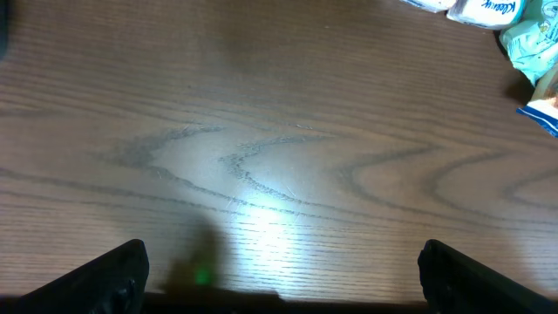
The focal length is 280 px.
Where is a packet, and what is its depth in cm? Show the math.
Pixel: (493, 14)
Edges: (447, 14), (521, 14)
Size in pixels = 521 - 447 = 74 px
Actual size ~ 6.2 cm
Distance from the camera = focal length * actual size / size in pixels = 280 * 6.2 / 74 = 23.5 cm
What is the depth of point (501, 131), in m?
0.29
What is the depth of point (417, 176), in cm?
29.7
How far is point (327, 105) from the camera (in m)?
0.27
